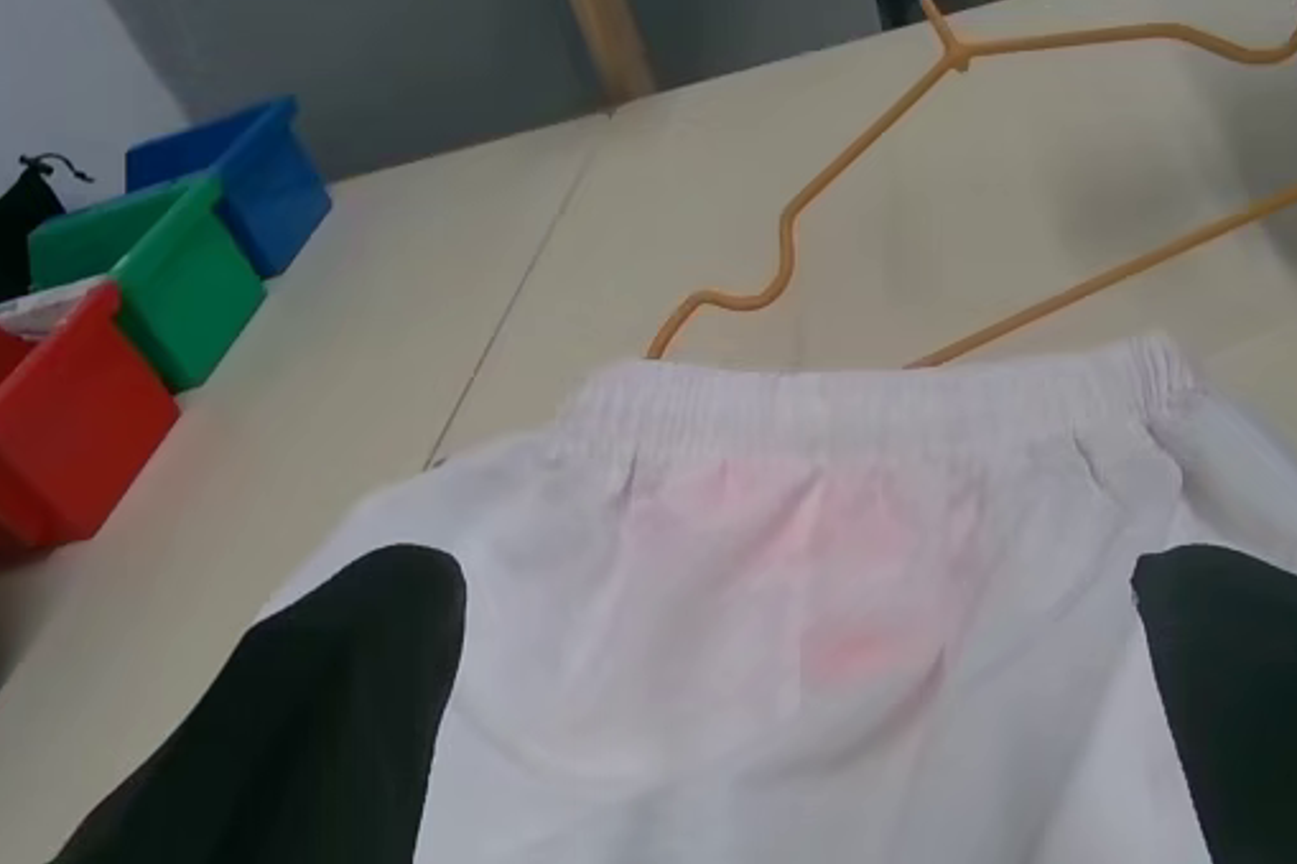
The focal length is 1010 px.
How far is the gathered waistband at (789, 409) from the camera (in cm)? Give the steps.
Actual size ≈ 21.2 cm
Edges: (558, 421), (1197, 389)
Size in pixels = sqrt((1197 - 558)^2 + (421 - 389)^2) = 640 px
Depth = focal length * actual size / size in pixels = 1010 * 21.2 / 640 = 33.5 cm
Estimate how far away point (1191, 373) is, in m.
0.31
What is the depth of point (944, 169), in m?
0.46
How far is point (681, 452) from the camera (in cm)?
33.8
